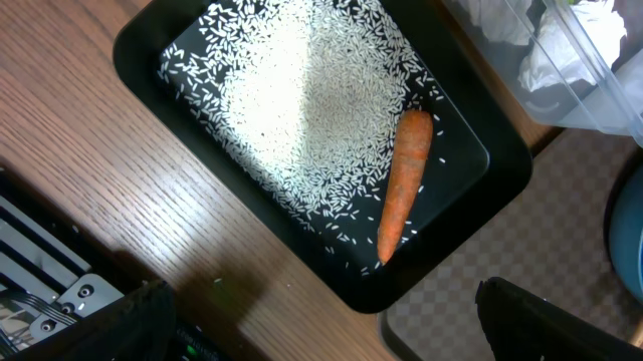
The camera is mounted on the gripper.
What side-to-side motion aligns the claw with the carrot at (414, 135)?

Best guess: 3 inches right.

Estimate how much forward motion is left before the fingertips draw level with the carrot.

7 inches forward.

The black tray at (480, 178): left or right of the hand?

It's right for the black tray.

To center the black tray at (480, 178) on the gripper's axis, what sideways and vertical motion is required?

The gripper should go 6 inches right and 2 inches down.

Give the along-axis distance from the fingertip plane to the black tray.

Roughly 8 inches ahead of the tips.

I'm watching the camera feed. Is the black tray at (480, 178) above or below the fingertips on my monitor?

In the image, the black tray at (480, 178) is above the fingertips.

